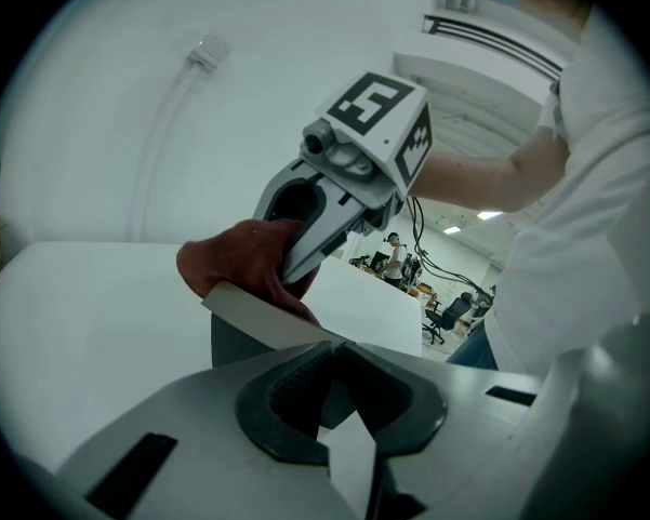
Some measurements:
How distant is the spot at (392, 156) from the spot at (362, 122)? Use cm. Leave out the unit. -> 3.5
the spot at (269, 218) or the spot at (392, 156) nearer to camera -> spot at (392, 156)
Next: depth of the spot at (249, 125) minus depth of the spot at (362, 122). Use cm. Leave out the unit. -> 31.1
Along the viewing direction, how far away is the spot at (310, 130)? Use cm. Leave out the unit. -> 10.9
